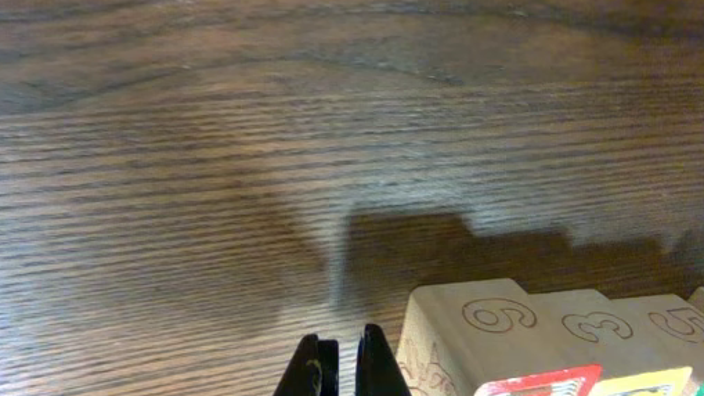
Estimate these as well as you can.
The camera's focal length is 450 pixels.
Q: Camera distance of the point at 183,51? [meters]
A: 0.073m
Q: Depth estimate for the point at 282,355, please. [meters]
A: 0.108m
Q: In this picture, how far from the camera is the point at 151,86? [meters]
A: 0.074m
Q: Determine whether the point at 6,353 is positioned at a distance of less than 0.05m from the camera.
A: no
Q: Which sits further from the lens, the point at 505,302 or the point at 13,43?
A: the point at 505,302
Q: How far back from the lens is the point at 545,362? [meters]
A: 0.093m
